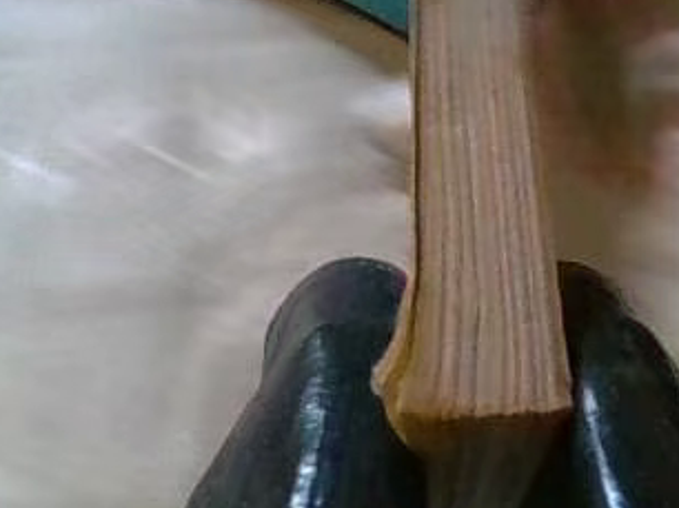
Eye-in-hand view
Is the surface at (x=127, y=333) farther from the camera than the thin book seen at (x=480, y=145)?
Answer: yes
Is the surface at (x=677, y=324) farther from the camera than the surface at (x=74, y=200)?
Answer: no
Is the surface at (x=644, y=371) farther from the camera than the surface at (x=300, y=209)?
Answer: no
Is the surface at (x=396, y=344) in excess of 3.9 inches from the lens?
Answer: no
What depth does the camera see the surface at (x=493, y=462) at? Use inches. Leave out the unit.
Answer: 2.7
